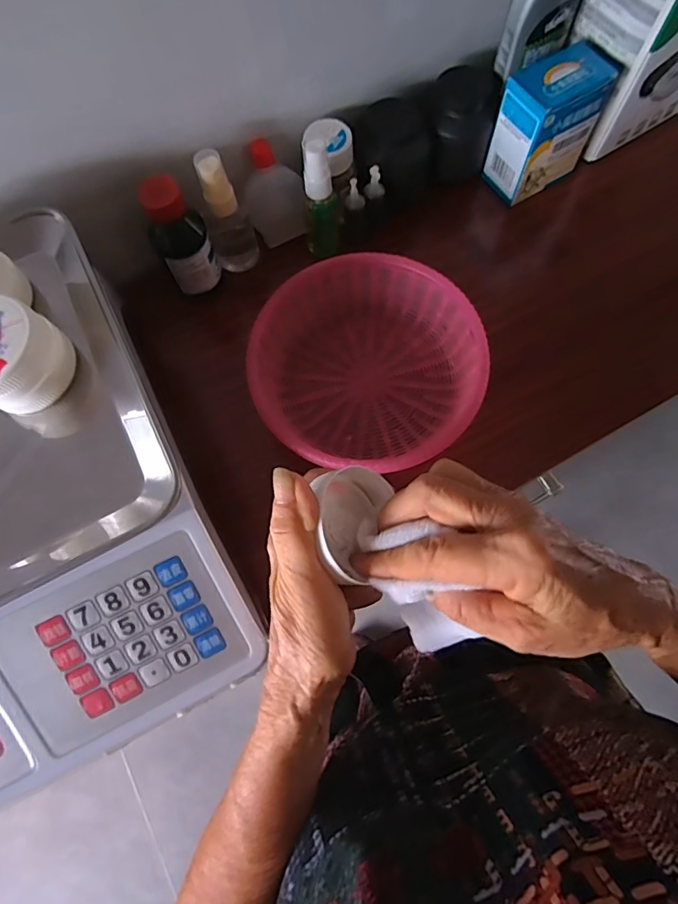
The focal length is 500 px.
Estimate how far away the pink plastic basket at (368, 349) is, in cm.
37.9
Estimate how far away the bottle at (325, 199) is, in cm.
39.8
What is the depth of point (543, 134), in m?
0.391
